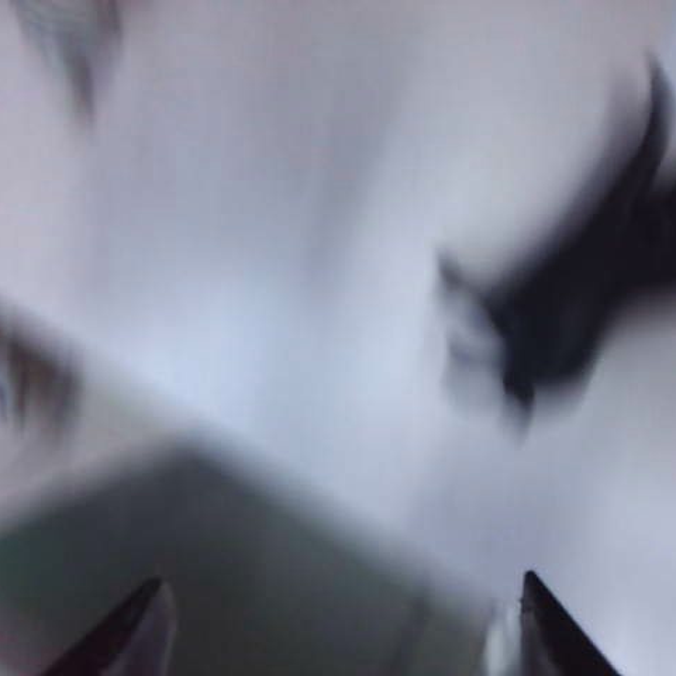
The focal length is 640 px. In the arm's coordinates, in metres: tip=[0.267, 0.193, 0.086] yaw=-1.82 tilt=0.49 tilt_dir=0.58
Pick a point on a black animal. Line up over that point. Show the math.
Black animal: pixel (652, 235)
Where the gripper would land: (463, 450)
Error right in the image ≈ 0.036 m
Error up in the image ≈ 0.049 m
Image right, in the arm's axes = (cos(yaw), sin(yaw)) = (cos(-1.82), sin(-1.82)) = (-0.247, -0.969)
Image up, in the arm's axes = (-sin(yaw), cos(yaw)) = (0.969, -0.247)
Move = error right * image right + error up * image up = 0.036 * (-0.247, -0.969) + 0.049 * (0.969, -0.247) = (0.039, -0.047) m
Goal = tip + move = (0.267, 0.193) + (0.039, -0.047) = (0.306, 0.146) m
Length of the move = sqrt(0.039^2 + (-0.047)^2) = 0.061 m
Lined up to begin with (within 0.02 m)? 0.061 >= 0.02, so no
